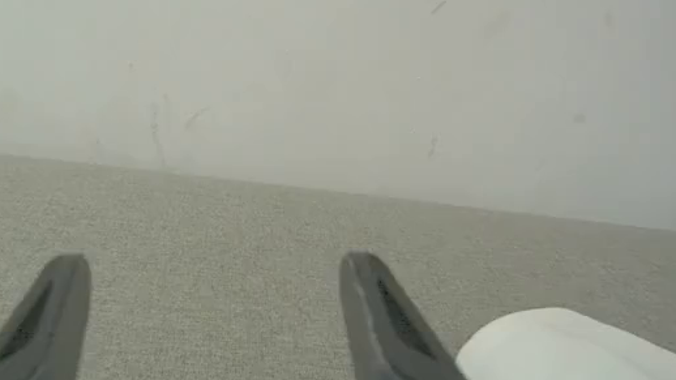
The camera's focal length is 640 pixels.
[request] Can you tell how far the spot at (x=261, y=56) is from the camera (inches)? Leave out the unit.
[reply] 23.1
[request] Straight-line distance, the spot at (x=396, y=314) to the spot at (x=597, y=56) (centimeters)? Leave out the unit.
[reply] 57.7
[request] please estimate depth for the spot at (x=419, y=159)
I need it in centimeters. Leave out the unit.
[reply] 64.8
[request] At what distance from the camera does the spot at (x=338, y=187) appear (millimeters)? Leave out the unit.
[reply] 655
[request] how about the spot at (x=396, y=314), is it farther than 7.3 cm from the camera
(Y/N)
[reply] Y
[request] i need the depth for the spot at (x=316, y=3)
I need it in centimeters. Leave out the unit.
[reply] 56.7
